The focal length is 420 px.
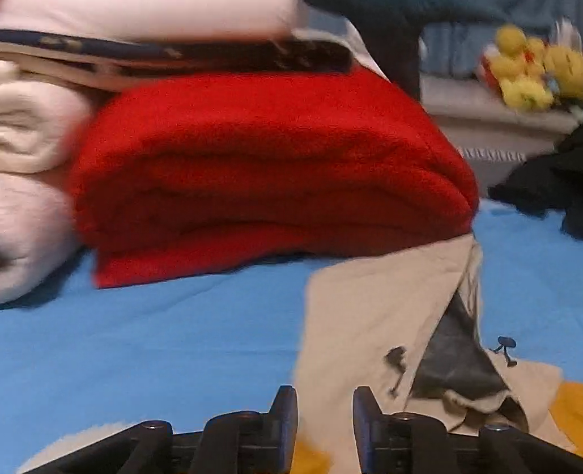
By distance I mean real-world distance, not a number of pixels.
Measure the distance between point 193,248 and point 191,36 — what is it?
0.29 meters

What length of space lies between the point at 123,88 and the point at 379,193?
391mm

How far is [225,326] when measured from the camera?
490 millimetres

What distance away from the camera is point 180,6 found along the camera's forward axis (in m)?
0.50

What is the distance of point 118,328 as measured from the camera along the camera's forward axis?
487mm

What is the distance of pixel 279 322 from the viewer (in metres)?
0.49

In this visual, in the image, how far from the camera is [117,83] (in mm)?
544

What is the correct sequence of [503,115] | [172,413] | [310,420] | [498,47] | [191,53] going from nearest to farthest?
[310,420]
[172,413]
[191,53]
[503,115]
[498,47]

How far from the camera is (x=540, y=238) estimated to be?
667mm

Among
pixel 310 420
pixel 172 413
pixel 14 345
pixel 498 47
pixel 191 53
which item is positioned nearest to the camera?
pixel 310 420

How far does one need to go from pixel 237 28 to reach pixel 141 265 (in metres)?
0.34

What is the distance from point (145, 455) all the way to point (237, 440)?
0.070 feet

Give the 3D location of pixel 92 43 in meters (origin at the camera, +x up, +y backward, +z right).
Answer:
(0.277, -0.499, -0.280)

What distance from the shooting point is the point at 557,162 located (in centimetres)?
83.3

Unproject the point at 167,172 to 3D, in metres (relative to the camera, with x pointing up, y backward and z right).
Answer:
(0.078, -0.478, -0.146)

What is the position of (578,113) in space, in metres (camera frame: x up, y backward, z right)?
(0.418, -1.041, 0.867)

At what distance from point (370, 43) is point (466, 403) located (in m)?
0.58

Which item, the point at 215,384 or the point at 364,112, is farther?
the point at 364,112

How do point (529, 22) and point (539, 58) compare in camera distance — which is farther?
point (529, 22)

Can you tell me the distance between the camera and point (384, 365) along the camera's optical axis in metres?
0.34

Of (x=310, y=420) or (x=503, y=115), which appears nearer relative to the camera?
(x=310, y=420)

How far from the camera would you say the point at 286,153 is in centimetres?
47.7

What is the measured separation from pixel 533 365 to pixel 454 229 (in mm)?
273
